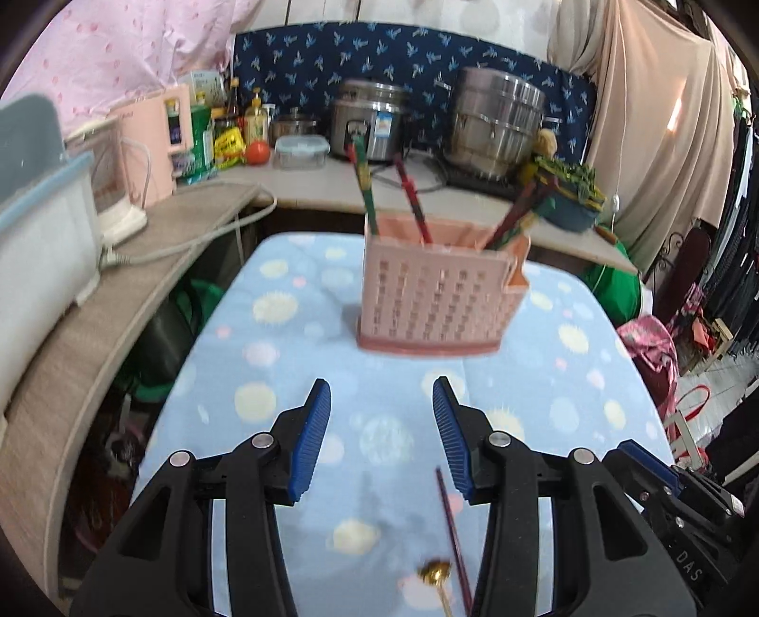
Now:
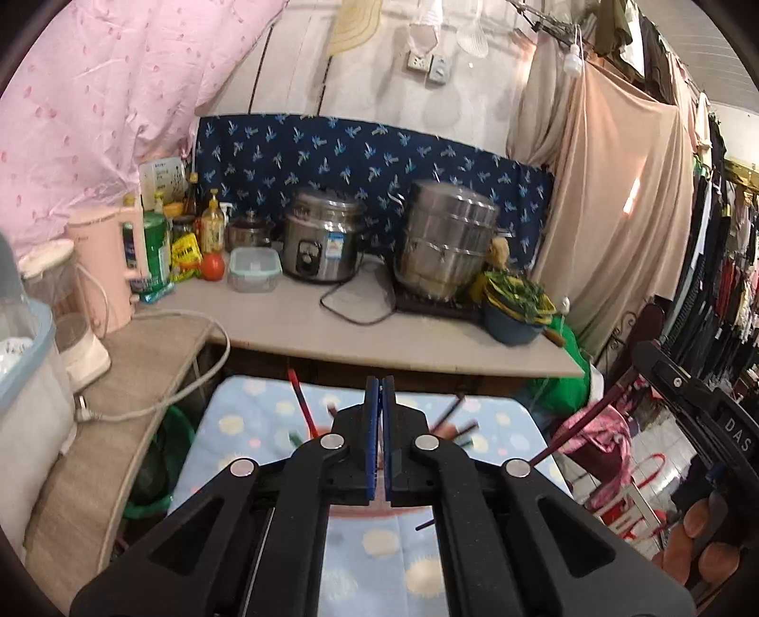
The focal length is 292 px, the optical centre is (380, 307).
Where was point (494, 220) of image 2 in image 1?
[541, 103]
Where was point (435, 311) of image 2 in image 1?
[487, 189]
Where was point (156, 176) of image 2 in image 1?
[196, 84]
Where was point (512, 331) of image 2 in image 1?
[565, 214]
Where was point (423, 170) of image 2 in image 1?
[467, 65]
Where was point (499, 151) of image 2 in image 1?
[540, 57]
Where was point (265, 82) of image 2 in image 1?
[299, 1]
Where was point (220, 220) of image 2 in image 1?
[264, 116]
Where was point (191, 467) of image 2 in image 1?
[223, 310]
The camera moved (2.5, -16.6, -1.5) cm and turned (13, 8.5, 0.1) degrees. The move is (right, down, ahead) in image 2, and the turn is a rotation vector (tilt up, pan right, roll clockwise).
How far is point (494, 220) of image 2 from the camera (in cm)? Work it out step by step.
Same point in image 1: (541, 103)
Lens distortion: too large to triangulate
Estimated depth ≈ 74.7 cm
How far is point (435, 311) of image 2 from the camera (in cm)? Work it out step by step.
Same point in image 1: (487, 189)
Lens distortion: too large to triangulate
Estimated depth ≈ 83.4 cm
